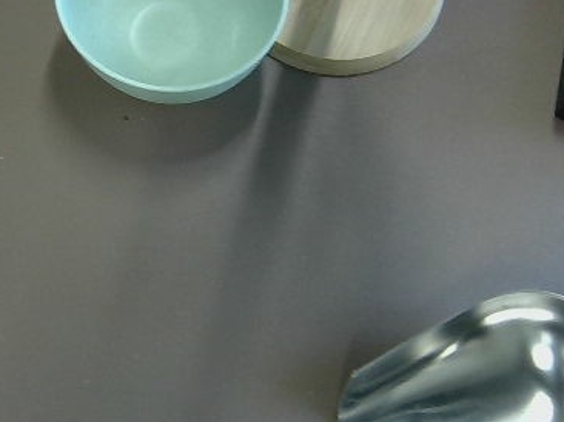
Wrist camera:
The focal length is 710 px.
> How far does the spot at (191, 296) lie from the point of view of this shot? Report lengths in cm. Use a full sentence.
The camera sees the spot at (191, 296) at a depth of 40.9 centimeters.
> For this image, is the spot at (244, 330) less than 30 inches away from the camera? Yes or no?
Yes.
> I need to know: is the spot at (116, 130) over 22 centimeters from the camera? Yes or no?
Yes.
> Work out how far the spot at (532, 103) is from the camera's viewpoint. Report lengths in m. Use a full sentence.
In this image, the depth of the spot at (532, 103) is roughly 0.475 meters.
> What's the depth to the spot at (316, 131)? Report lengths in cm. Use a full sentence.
The spot at (316, 131) lies at roughly 45.0 centimeters from the camera.
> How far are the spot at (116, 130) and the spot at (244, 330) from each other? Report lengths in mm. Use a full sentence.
The segment joining the spot at (116, 130) and the spot at (244, 330) has a length of 146 millimeters.
